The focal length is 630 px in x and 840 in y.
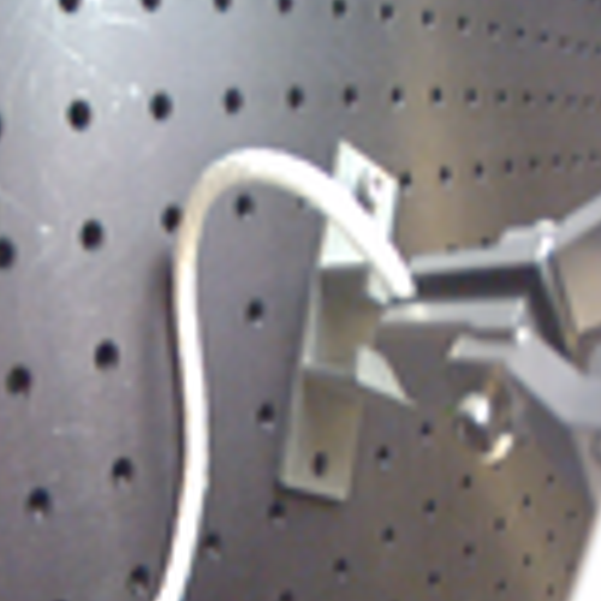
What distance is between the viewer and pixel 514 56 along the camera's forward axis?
0.29 m

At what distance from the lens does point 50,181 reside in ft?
0.49

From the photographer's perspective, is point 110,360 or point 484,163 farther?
point 484,163

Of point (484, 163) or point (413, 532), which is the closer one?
point (413, 532)

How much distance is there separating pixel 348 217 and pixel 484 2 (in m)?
0.18

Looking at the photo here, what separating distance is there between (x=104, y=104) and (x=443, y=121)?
0.14 meters

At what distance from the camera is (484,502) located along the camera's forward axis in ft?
0.89

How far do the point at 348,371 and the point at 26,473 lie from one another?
0.09m

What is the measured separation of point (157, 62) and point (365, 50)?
0.09m

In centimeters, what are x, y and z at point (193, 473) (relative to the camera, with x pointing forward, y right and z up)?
(17.0, -3.0, -3.6)

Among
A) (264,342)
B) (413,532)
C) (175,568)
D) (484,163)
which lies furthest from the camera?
(484,163)

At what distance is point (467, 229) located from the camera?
260 mm

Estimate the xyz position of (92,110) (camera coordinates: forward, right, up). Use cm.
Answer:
(15.8, -5.5, 3.9)

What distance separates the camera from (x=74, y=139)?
0.509ft

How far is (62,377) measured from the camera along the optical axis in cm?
15.4

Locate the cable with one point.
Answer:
[187,389]

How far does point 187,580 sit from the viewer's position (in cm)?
17.7

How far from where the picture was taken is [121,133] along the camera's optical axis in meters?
0.16
